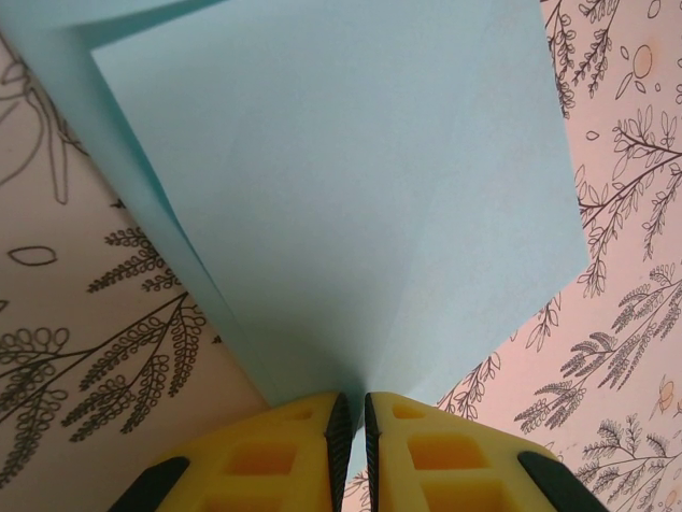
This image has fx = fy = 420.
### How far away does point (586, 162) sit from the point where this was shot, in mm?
115 mm

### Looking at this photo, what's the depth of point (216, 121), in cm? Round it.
7 cm

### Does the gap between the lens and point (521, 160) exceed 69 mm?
yes

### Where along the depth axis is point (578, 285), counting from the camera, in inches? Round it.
5 in

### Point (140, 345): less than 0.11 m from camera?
yes

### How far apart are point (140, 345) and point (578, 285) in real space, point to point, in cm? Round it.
12 cm

